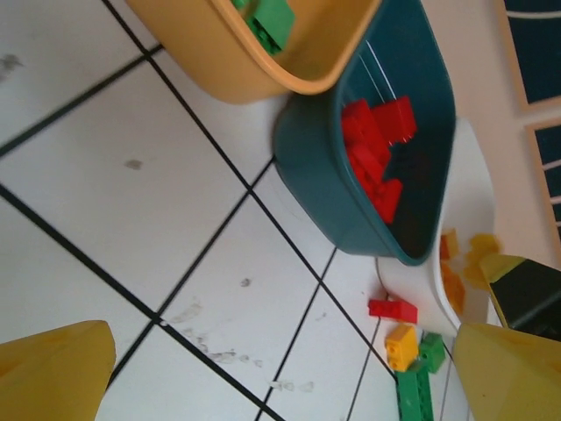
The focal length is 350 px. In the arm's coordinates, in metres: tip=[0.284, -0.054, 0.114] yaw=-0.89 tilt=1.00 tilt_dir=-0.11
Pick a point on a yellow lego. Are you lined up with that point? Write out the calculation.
Yellow lego: pixel (401, 346)
Going straight down, the gripper lands at: (116, 310)
Gap right in the picture ≈ 0.271 m
Gap up in the picture ≈ -0.055 m
Picture right, in the arm's axes = (cos(yaw), sin(yaw)) = (cos(-0.89), sin(-0.89)) = (0.629, -0.777)
Picture up, in the arm's axes = (-sin(yaw), cos(yaw)) = (0.777, 0.629)
Move = gap right × picture right + gap up × picture up = 0.271 × (0.629, -0.777) + (-0.055) × (0.777, 0.629) = (0.128, -0.245) m
Target = tip + move = (0.284, -0.054) + (0.128, -0.245) = (0.412, -0.299) m
Distance to move = √(0.128² + (-0.245)²) = 0.276 m
Lined up (within 0.02 m)? 0.276 ≥ 0.02, so no
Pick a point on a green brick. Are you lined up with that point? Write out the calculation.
Green brick: pixel (414, 388)
Going straight down, the gripper lands at: (116, 310)
Gap right in the picture ≈ 0.286 m
Gap up in the picture ≈ -0.095 m
Picture right, in the arm's axes = (cos(yaw), sin(yaw)) = (cos(-0.89), sin(-0.89)) = (0.629, -0.777)
Picture up, in the arm's axes = (-sin(yaw), cos(yaw)) = (0.777, 0.629)
Move = gap right × picture right + gap up × picture up = 0.286 × (0.629, -0.777) + (-0.095) × (0.777, 0.629) = (0.106, -0.282) m
Target = tip + move = (0.284, -0.054) + (0.106, -0.282) = (0.390, -0.336) m
Distance to move = √(0.106² + (-0.282)²) = 0.301 m
Lined up (within 0.02 m)? 0.301 ≥ 0.02, so no
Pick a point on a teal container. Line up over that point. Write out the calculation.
Teal container: pixel (396, 61)
Going straight down, the gripper lands at: (116, 310)
Gap right in the picture ≈ 0.263 m
Gap up in the picture ≈ 0.241 m
Picture right, in the arm's axes = (cos(yaw), sin(yaw)) = (cos(-0.89), sin(-0.89)) = (0.629, -0.777)
Picture up, in the arm's axes = (-sin(yaw), cos(yaw)) = (0.777, 0.629)
Move = gap right × picture right + gap up × picture up = 0.263 × (0.629, -0.777) + 0.241 × (0.777, 0.629) = (0.353, -0.053) m
Target = tip + move = (0.284, -0.054) + (0.353, -0.053) = (0.637, -0.107) m
Distance to move = √(0.353² + (-0.053)²) = 0.357 m
Lined up before the move (within 0.02 m)? 0.357 ≥ 0.02, so no
